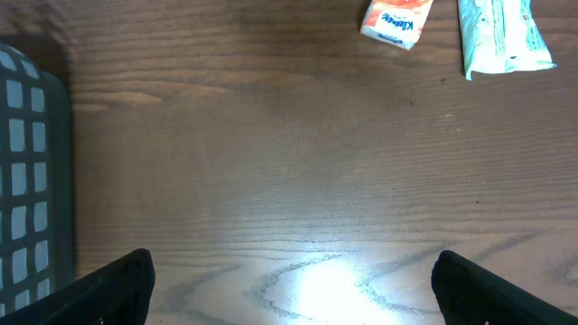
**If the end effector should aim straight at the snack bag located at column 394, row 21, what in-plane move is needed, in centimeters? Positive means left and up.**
[-9.4, +7.2]

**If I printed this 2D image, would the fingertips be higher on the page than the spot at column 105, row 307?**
yes

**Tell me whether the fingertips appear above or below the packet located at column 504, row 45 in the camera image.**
below

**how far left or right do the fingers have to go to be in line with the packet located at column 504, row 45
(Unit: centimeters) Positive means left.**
-19.8

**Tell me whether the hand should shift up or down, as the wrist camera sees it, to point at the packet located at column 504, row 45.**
up

